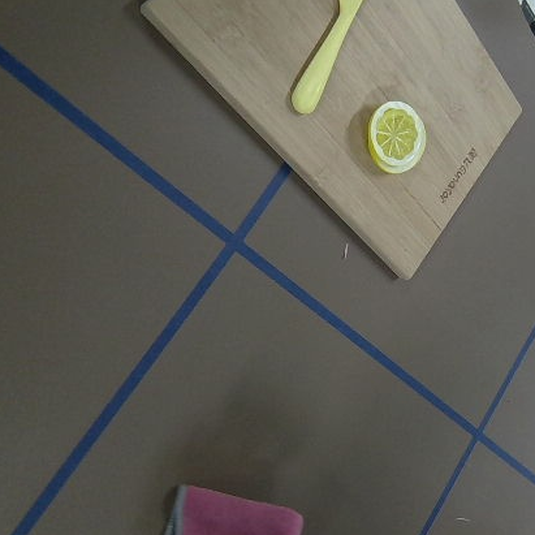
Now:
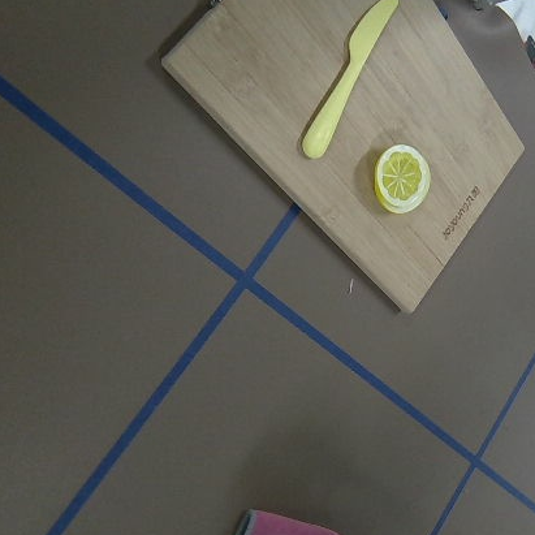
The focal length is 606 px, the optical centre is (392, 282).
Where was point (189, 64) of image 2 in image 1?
[170, 11]
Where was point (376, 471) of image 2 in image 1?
[376, 445]
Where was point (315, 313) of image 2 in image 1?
[309, 278]
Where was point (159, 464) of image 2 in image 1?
[149, 435]
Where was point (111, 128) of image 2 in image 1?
[89, 78]
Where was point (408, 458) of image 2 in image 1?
[408, 431]
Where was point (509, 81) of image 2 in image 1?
[505, 40]
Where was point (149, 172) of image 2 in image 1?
[130, 126]
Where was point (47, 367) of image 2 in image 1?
[27, 332]
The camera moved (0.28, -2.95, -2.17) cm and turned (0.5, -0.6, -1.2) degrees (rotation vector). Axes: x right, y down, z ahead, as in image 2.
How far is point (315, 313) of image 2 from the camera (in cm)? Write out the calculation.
In image 1: (309, 278)
Lens distortion: small
With the camera's turn undone = (309, 278) rotated by (-0.5, 0.6, 1.2) degrees = (316, 282)
Parallax in y = 282 − 313 = -31 px
Pixels from centre = 282 − 282 = 0 px
Depth = (focal length × move down − pixels from centre × move ahead) / parallax = (606 × (-2.95) − 0 × (-2.17)) / (-31) = (-1787.7 − 0) / (-31) = -1787.7 / (-31) = 57.7 cm
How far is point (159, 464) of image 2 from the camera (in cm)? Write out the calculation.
In image 1: (149, 435)
Lens distortion: small
With the camera's turn undone = (149, 435) rotated by (-0.5, 0.6, 1.2) degrees = (153, 435)
Parallax in y = 435 − 464 = -29 px
Pixels from centre = 435 − 282 = 153 px
Depth = (focal length × move down − pixels from centre × move ahead) / parallax = (606 × (-2.95) − 153 × (-2.17)) / (-29) = (-1787.7 − (-332.01)) / (-29) = -1455.69 / (-29) = 50.2 cm
